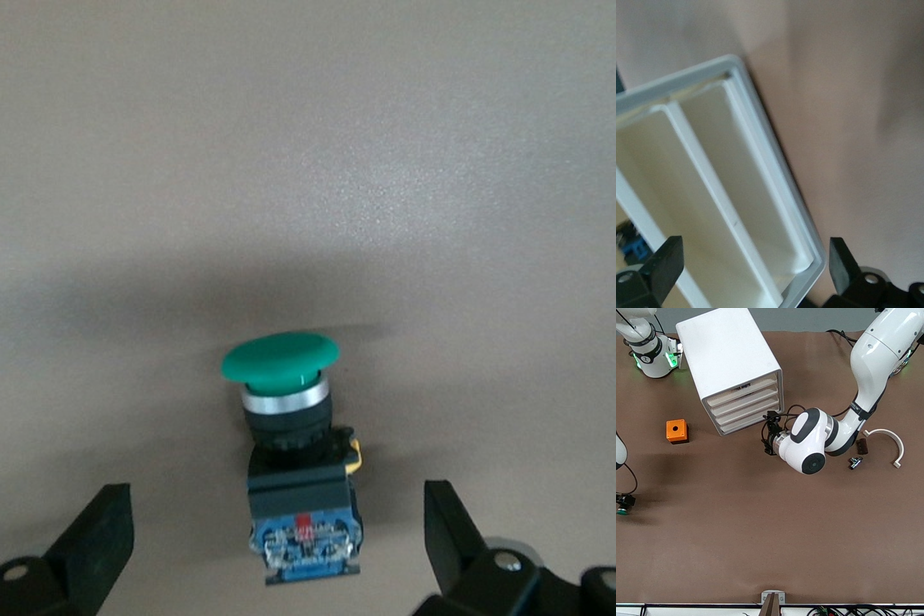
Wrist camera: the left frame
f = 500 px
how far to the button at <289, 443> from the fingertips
1.6 cm
